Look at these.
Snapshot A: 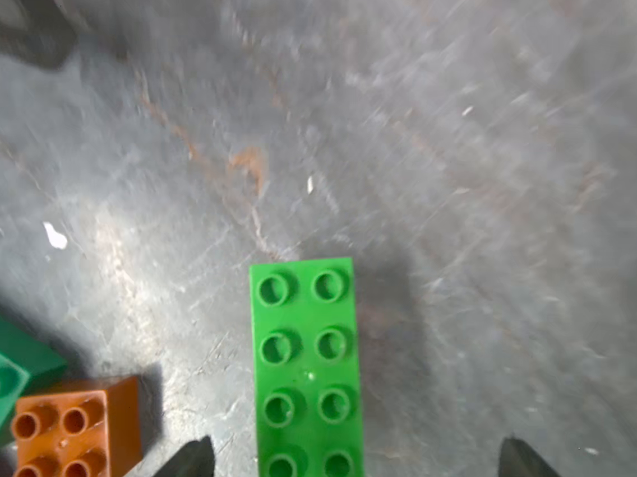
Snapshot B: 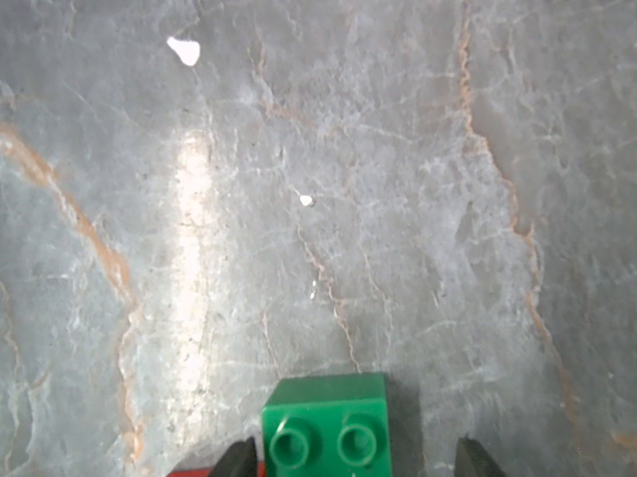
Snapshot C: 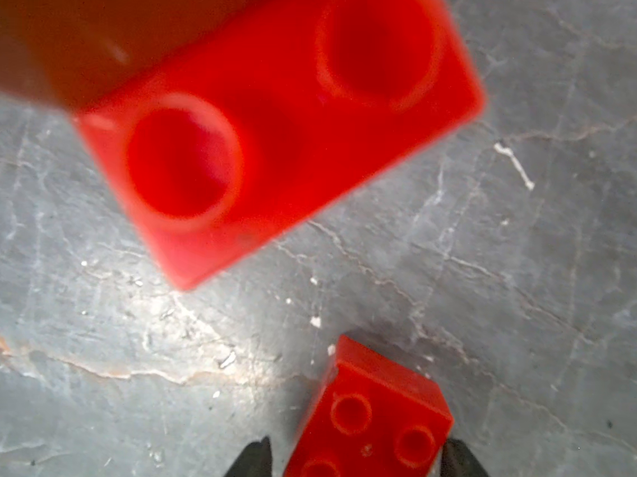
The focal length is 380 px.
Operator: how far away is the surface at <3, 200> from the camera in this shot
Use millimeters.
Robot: 117
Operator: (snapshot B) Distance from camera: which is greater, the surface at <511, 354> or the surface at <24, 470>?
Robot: surface at <24, 470>
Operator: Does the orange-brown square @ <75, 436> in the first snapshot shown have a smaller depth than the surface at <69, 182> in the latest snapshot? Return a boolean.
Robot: false
